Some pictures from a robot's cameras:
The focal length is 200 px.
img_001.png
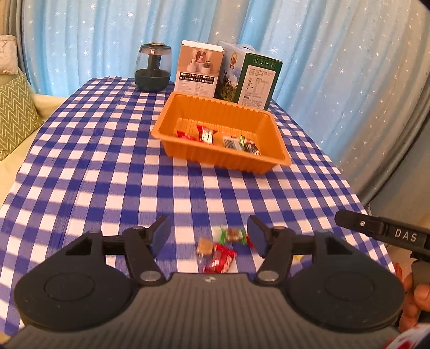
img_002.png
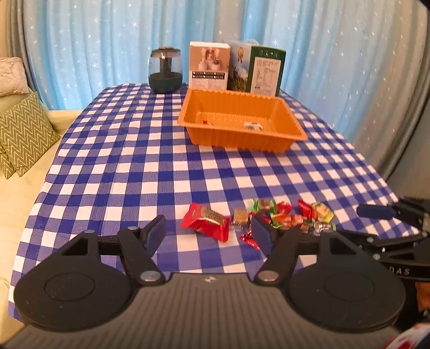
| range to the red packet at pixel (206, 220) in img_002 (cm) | 25.4 |
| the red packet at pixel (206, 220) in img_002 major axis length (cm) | 6.3 |
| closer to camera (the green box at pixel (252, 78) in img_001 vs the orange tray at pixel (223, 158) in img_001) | orange tray |
